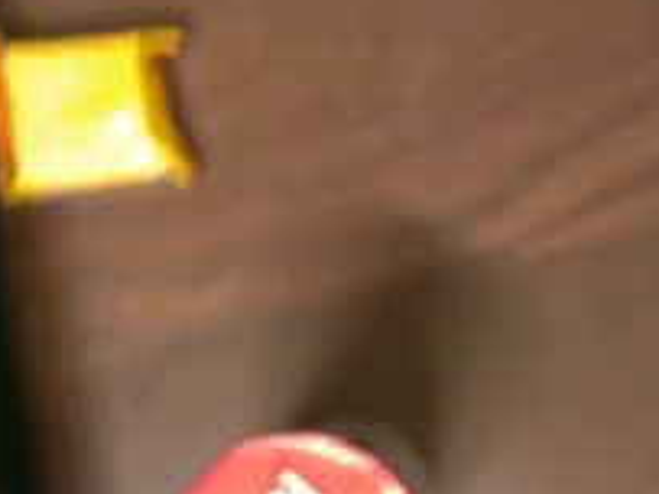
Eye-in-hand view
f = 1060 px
Estimate the distance between the camera and the point at <274, 112>. Reply in plain English.
41.2 centimeters.
70 centimeters — is the point at <550, 489> closer than that to the camera? (yes/no)
yes
is the point at <82, 277> further away than 60 centimeters from cam
(yes/no)
no
What distance separates the point at <82, 277> from the point at <550, 489>? Reply in plain English.
I get 19.1 centimeters.
